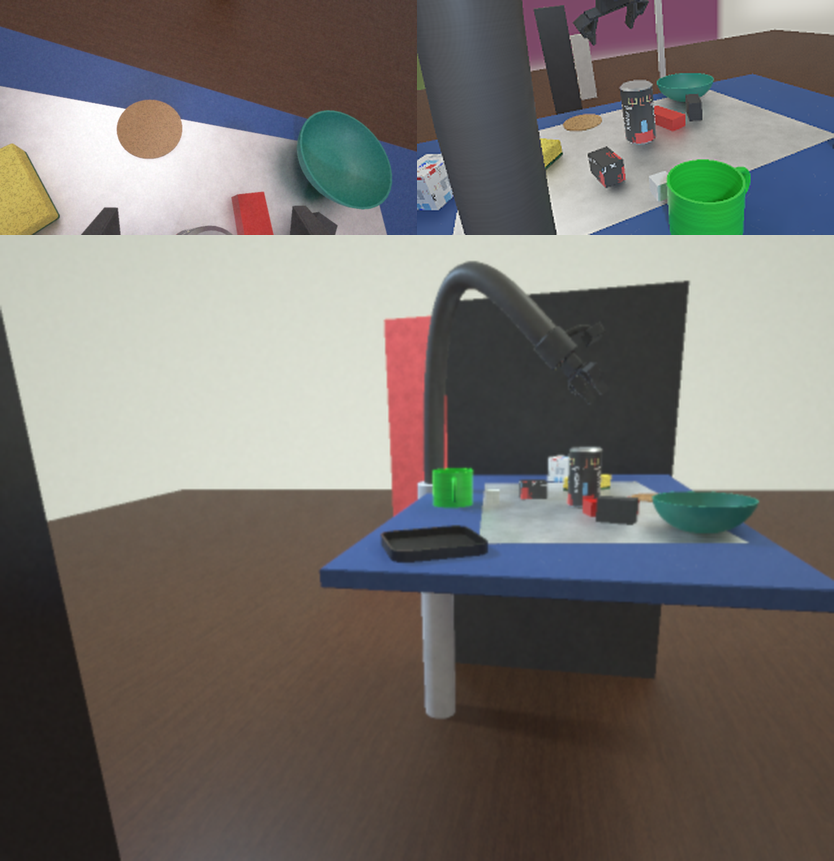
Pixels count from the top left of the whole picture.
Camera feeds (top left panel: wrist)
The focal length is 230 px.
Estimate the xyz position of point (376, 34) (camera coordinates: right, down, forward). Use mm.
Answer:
(1389, -680, 1862)

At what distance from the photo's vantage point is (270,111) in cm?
42.5

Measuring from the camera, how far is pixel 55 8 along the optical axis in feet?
4.126

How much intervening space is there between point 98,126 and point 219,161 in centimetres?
19.1

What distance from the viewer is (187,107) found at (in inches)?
15.32

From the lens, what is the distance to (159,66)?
1.235 meters

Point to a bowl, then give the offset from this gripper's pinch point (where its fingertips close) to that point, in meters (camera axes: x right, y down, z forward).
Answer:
(344,160), offset (0.244, 0.028, 0.299)

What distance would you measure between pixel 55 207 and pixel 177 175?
6.11 inches

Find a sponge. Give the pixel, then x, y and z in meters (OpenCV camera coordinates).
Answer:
(23,195), at (-0.206, 0.087, 0.251)

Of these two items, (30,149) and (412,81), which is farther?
(412,81)

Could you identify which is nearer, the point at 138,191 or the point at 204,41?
the point at 138,191

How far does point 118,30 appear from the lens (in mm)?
1285

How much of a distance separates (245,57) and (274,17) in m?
0.513

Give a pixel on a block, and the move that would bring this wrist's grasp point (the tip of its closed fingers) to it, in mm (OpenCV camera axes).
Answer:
(251, 214), offset (59, 81, 199)

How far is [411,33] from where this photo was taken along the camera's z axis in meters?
1.996

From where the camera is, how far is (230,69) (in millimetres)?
1336

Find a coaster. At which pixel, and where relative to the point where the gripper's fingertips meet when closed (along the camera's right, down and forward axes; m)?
(149, 129), offset (-0.090, -0.030, 0.247)

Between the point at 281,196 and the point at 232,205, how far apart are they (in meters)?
0.082

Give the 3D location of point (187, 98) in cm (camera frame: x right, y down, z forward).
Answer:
(-3.7, -3.3, 39.7)

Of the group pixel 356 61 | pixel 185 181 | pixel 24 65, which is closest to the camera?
pixel 185 181

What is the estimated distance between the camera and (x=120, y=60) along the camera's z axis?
119.5 centimetres
